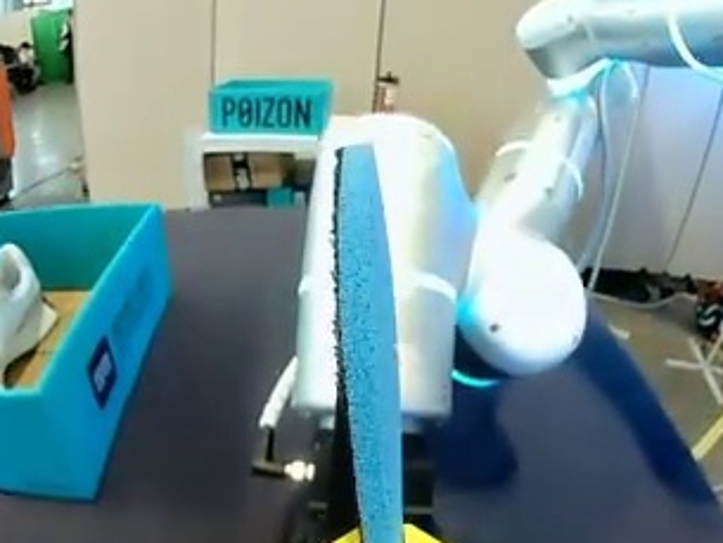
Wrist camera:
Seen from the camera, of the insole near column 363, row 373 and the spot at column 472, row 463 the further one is the spot at column 472, row 463.
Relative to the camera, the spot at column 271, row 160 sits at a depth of 6 feet.
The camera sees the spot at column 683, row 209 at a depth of 7 feet.
